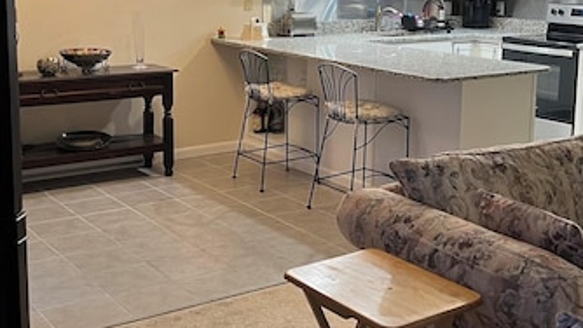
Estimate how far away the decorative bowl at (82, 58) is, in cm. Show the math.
Opposite edges: (59, 53), (111, 53)
Physical size ≈ 34.8 cm
Size in the image = 111 - 59 = 52 px
Focal length ≈ 820 px
Depth = focal length * physical size / size in the image = 820 * 34.8 / 52 = 548.8 cm
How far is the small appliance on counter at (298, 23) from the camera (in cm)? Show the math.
Opposite edges: (274, 23), (317, 23)
Physical size ≈ 35.4 cm
Size in the image = 317 - 274 = 43 px
Depth = focal length * physical size / size in the image = 820 * 35.4 / 43 = 675.1 cm
